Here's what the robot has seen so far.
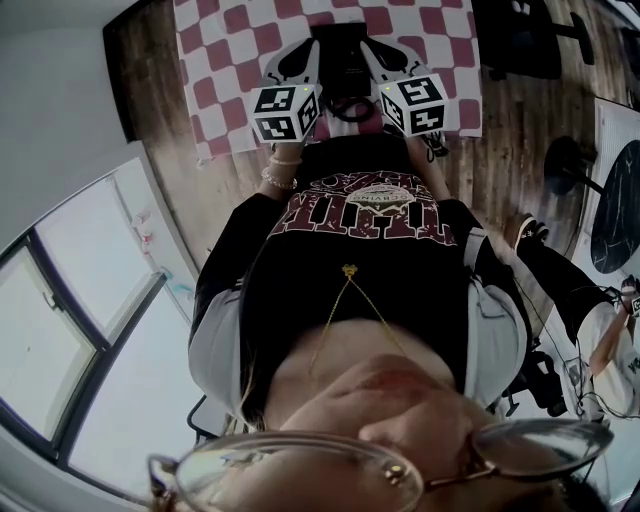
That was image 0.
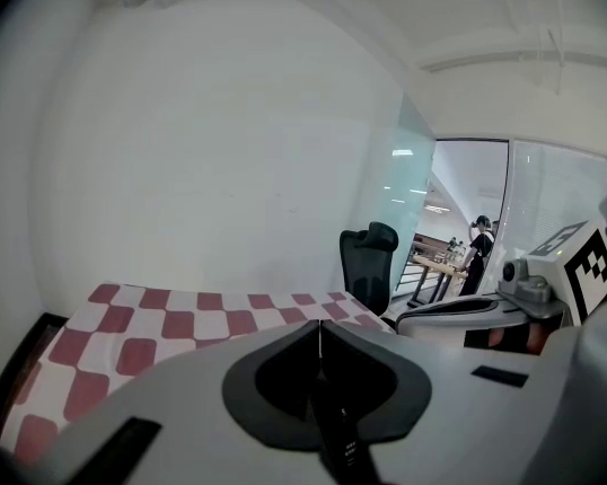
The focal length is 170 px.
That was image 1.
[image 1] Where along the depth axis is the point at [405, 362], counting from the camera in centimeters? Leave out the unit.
5
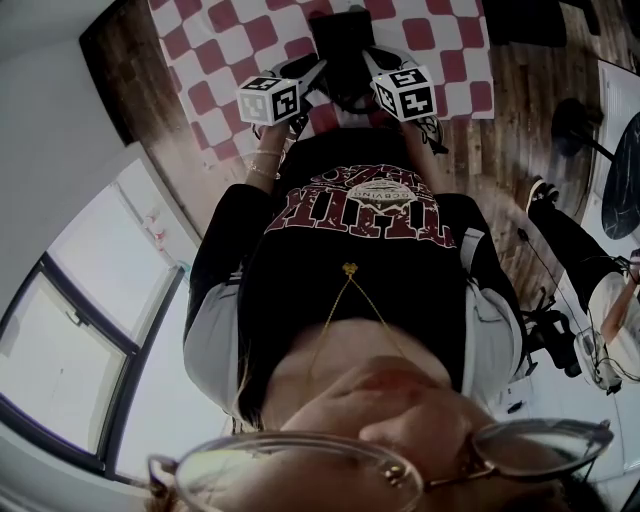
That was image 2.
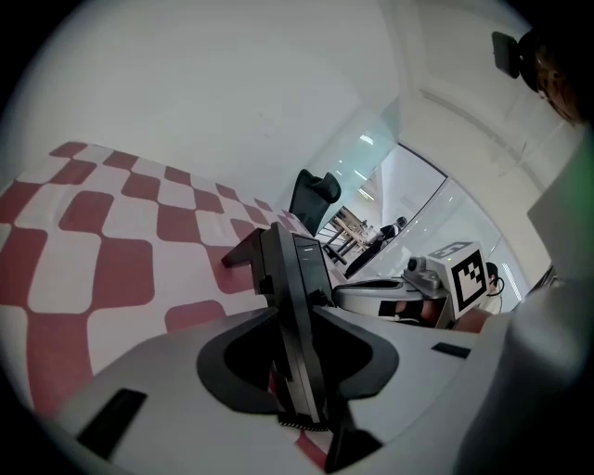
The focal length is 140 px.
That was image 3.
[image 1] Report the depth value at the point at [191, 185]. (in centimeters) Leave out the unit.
77
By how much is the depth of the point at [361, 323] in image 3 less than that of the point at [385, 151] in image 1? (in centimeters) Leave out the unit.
122
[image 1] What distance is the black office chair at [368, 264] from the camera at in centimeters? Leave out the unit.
104
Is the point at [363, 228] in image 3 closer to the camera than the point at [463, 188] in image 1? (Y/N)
N
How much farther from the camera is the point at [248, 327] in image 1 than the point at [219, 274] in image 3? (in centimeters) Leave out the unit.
19
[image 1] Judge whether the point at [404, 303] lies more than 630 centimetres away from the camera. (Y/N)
N
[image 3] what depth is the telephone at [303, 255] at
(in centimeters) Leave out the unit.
15
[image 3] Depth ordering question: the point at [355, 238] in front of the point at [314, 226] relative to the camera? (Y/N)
N
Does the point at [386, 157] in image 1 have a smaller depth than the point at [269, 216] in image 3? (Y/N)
N
